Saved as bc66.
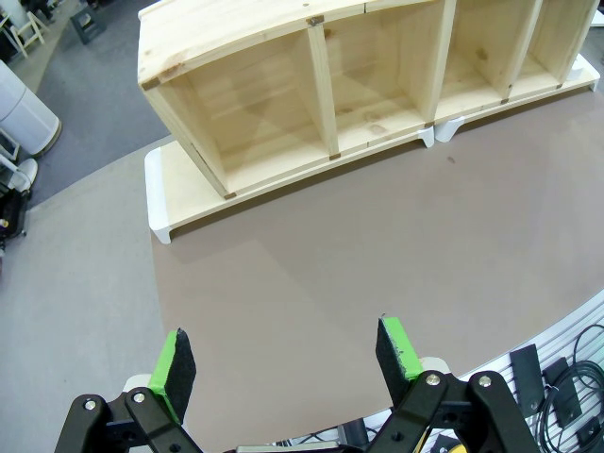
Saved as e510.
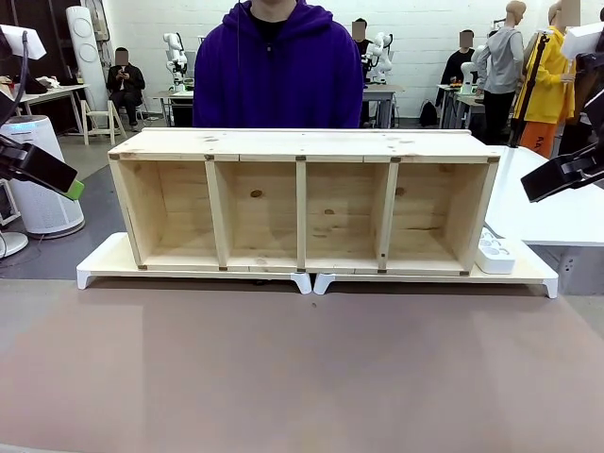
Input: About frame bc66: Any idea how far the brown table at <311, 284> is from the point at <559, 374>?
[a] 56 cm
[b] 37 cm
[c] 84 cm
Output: [a] 56 cm
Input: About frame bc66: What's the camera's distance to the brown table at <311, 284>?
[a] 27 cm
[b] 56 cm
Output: [b] 56 cm
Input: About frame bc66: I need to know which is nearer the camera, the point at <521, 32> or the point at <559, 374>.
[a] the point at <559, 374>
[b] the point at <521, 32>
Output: [b] the point at <521, 32>
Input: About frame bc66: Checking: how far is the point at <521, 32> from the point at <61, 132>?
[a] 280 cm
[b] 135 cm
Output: [a] 280 cm
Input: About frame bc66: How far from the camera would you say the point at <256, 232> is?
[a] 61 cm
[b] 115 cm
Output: [a] 61 cm
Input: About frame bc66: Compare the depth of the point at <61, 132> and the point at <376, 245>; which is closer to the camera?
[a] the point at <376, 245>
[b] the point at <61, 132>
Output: [a] the point at <376, 245>
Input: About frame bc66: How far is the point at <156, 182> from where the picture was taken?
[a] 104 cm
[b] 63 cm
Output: [b] 63 cm
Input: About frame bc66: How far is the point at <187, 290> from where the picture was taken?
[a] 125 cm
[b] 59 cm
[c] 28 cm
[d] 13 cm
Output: [b] 59 cm
